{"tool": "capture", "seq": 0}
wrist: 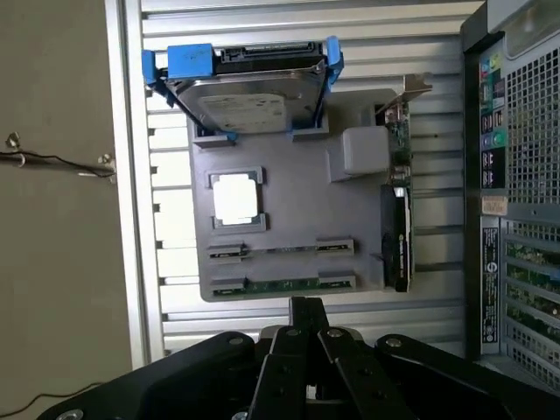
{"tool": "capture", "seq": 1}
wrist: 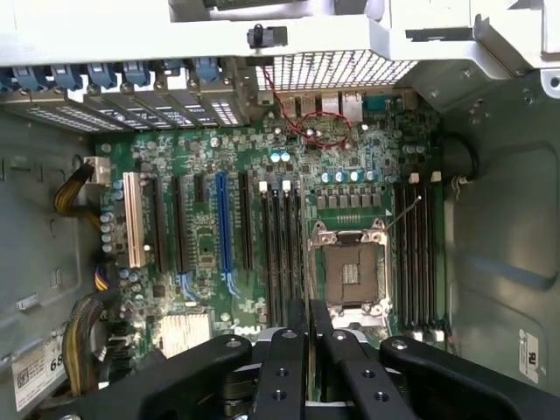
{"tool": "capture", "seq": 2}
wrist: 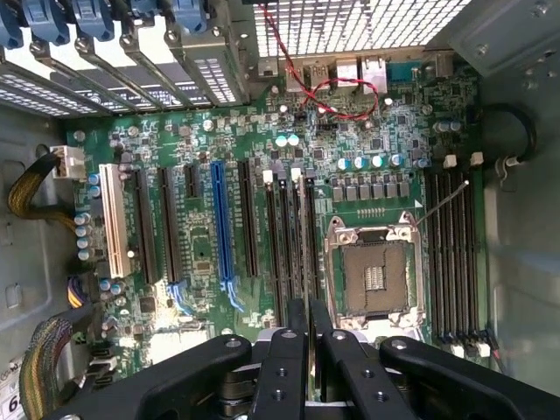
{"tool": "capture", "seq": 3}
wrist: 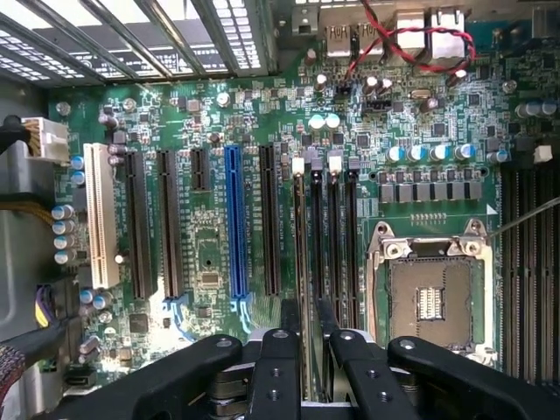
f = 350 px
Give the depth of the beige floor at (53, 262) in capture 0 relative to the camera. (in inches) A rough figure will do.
48
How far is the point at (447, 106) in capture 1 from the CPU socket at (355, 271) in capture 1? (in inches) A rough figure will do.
6
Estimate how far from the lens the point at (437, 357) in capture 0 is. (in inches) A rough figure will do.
4
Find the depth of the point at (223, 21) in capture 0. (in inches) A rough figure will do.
14
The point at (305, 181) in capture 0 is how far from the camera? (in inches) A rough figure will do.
14
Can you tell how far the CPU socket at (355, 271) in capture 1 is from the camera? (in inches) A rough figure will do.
13
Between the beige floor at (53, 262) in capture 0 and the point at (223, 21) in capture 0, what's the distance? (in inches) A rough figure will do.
48
